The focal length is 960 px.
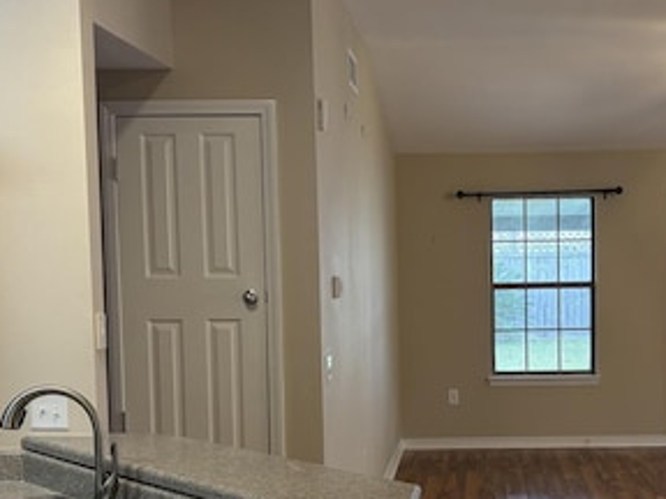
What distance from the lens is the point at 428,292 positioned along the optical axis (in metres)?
7.68

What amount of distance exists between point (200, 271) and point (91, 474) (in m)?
1.34

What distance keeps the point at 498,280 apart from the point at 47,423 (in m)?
5.16

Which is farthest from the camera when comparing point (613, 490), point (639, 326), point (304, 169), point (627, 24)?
point (639, 326)

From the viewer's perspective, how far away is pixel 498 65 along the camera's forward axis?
5.88m

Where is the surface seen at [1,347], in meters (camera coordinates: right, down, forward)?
(-0.98, 0.31, 3.08)

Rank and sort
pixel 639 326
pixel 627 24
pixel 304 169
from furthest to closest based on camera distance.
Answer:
1. pixel 639 326
2. pixel 627 24
3. pixel 304 169

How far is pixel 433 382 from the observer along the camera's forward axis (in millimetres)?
7691

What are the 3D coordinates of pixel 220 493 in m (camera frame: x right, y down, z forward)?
(-0.25, 0.55, 2.18)

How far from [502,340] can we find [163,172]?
4.36m

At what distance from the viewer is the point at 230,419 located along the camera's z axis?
3.92 m

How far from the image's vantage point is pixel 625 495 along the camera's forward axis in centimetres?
583

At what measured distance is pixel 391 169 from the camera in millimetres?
7452

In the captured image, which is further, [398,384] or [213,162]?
[398,384]

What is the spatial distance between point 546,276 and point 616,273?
1.83 feet

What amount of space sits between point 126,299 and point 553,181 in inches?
177

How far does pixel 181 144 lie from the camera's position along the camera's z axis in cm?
394

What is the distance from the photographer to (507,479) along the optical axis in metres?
6.49

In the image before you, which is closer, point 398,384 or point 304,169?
point 304,169

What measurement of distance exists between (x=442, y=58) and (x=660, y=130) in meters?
2.25

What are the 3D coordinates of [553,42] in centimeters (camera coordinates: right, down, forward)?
(125, -117, 543)

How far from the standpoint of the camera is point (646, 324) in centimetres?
743

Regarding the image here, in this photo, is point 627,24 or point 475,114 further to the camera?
point 475,114
